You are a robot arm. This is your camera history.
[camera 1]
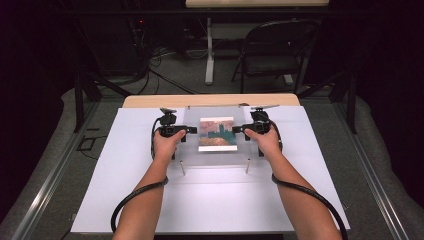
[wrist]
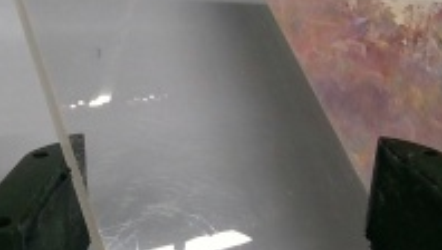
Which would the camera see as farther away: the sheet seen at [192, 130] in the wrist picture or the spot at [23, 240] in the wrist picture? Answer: I think the sheet seen at [192, 130] in the wrist picture.
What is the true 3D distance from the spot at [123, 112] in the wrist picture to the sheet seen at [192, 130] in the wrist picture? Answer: The distance is about 2.1 cm.
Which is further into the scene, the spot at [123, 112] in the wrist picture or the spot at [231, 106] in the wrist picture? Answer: The spot at [231, 106] in the wrist picture is the farther one.
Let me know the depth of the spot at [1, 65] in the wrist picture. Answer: Maybe 12.0 cm.
